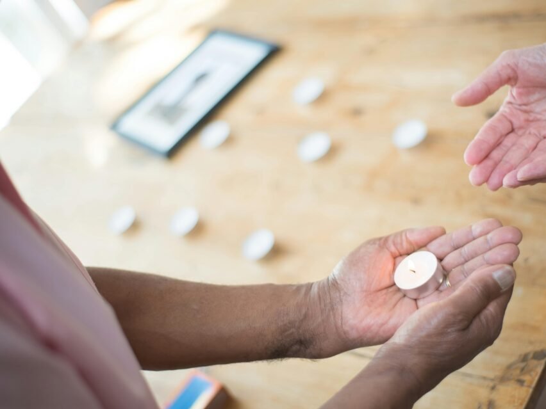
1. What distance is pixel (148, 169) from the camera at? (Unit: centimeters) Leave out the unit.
99.4
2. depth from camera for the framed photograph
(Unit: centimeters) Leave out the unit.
104.7
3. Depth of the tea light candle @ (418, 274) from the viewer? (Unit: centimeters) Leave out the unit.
69.2
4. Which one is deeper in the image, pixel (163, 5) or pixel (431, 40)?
pixel (163, 5)
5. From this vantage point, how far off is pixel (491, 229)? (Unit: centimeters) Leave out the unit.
68.1
